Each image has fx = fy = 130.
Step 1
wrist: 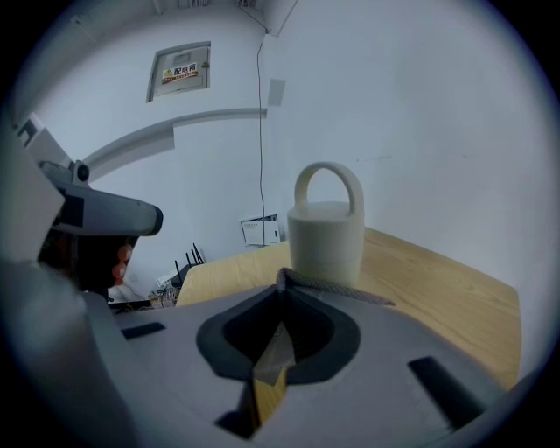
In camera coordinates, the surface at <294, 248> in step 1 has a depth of 9.4 centimetres.
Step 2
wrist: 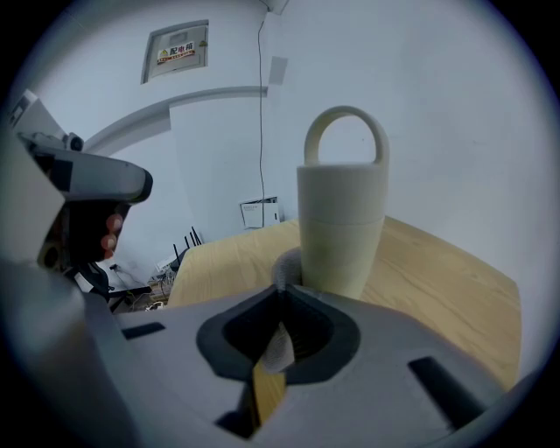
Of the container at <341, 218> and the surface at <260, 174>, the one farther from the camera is the surface at <260, 174>.
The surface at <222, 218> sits 91.9 centimetres from the camera.
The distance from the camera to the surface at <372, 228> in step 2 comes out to 6.7 centimetres.
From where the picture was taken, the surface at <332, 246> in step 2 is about 7.5 centimetres away.
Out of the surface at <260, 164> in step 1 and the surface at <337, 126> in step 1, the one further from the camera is the surface at <260, 164> in step 1.
